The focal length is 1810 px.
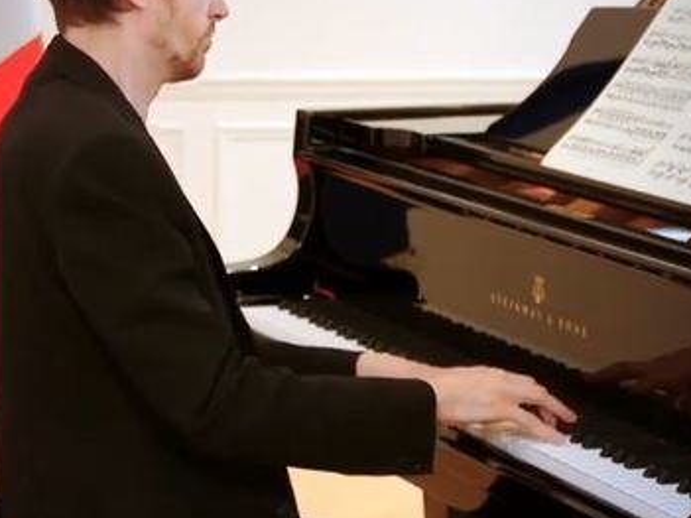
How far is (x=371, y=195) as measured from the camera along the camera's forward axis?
301cm

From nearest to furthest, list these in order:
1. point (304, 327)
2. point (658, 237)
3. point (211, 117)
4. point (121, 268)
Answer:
point (121, 268) → point (658, 237) → point (304, 327) → point (211, 117)

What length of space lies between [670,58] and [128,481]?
1.10m

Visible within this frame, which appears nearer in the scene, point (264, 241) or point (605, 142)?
point (605, 142)

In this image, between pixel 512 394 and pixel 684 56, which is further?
pixel 684 56

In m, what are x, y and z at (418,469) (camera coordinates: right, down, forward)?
(0.08, 0.24, 2.09)

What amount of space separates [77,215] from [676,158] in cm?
96

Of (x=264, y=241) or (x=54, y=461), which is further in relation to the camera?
(x=264, y=241)

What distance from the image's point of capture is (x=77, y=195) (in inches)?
77.4

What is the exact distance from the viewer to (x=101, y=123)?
6.54 ft

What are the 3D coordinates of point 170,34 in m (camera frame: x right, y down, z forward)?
(-0.21, -0.26, 2.13)

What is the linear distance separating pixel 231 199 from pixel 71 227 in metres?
3.88

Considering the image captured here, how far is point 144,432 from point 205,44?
471 millimetres

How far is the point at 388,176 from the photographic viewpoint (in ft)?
9.57

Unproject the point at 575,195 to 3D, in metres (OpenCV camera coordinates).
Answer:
(0.34, -0.09, 2.68)

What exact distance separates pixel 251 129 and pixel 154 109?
31 cm

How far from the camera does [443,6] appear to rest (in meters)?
5.92

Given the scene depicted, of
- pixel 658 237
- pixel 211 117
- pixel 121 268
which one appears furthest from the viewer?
pixel 211 117

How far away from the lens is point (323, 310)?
301cm

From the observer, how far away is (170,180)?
79.1 inches

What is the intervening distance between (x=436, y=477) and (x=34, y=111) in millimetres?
830

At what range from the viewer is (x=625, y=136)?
267cm

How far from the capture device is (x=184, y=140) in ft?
19.0
